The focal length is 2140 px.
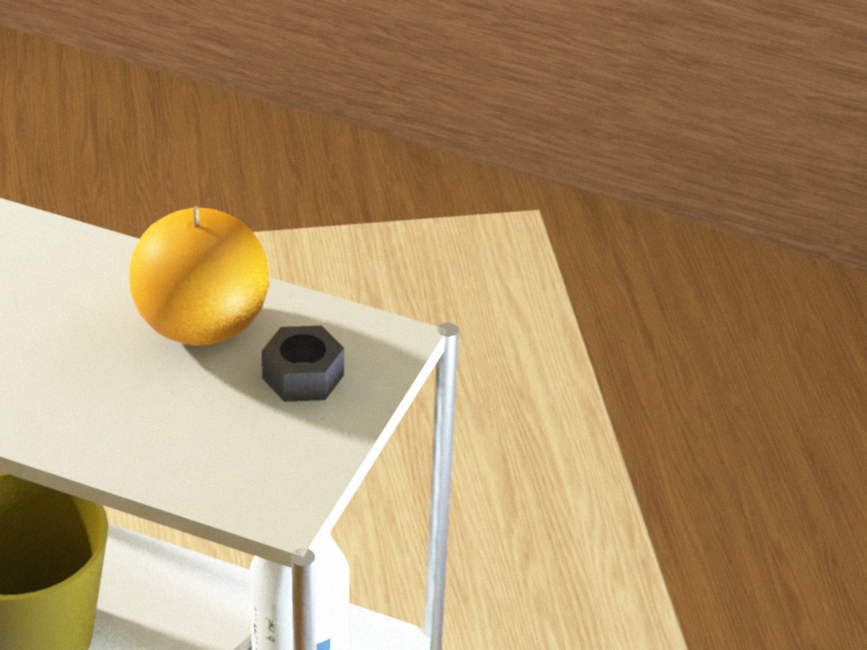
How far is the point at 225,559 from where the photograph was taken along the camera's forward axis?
175.5cm

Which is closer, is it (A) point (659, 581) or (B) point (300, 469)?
(B) point (300, 469)

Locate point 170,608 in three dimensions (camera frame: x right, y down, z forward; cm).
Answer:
(-14.0, 15.1, 114.0)

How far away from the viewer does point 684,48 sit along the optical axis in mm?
3245

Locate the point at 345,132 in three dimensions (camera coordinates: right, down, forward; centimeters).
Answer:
(-14.7, -32.4, 359.5)

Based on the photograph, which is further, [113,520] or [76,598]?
[113,520]

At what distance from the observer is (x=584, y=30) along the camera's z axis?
129.90 inches

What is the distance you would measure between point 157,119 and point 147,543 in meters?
2.494

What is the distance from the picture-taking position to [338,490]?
91.3 centimetres

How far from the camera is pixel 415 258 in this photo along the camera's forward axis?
206.2 cm

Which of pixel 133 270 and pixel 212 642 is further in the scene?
pixel 212 642

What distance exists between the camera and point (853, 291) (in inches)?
130.62

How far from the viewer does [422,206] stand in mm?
3448

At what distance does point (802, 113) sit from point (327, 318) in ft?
7.650

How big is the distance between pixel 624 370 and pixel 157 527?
4.844 feet

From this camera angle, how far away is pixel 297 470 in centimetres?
92.2

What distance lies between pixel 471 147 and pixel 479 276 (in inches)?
59.38
